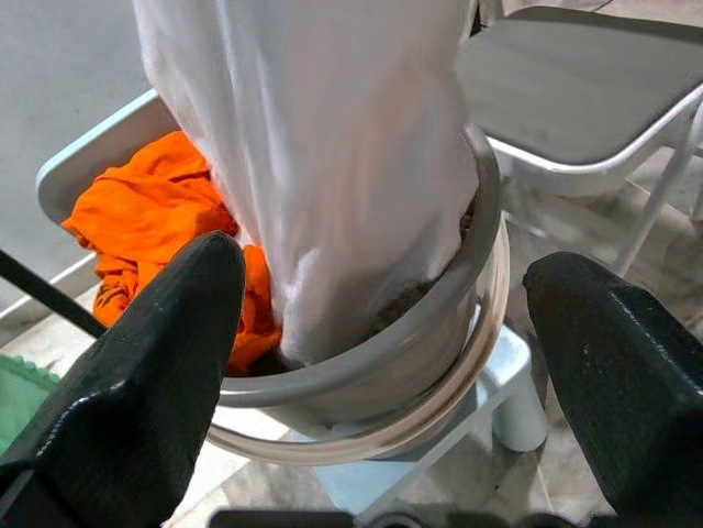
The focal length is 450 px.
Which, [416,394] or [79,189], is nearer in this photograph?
[416,394]

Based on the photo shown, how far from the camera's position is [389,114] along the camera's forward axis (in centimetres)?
21.7

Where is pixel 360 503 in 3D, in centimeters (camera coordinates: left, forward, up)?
(-1.0, 49.6, -26.9)

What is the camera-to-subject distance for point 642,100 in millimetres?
550

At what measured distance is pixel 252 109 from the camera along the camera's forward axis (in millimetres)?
208

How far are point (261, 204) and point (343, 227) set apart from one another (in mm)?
47

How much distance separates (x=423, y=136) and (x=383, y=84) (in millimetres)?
43

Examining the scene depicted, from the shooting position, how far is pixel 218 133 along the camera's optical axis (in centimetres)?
24.5

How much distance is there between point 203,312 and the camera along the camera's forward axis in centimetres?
7.9

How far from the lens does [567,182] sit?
1.704 feet

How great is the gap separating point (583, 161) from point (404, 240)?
0.357 metres

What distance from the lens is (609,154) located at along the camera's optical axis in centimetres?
51.1

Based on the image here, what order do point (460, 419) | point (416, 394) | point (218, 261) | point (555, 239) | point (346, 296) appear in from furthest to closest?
point (555, 239), point (460, 419), point (416, 394), point (346, 296), point (218, 261)

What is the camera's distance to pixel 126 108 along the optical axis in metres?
0.436

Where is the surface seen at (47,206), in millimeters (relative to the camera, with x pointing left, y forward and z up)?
(300, 432, 57)

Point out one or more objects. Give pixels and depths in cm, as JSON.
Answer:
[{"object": "bucket", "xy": [439, 364], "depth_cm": 34.8}, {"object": "garment", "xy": [320, 165], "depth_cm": 21.6}]

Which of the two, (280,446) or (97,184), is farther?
(97,184)

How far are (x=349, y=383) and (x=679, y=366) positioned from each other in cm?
20.3
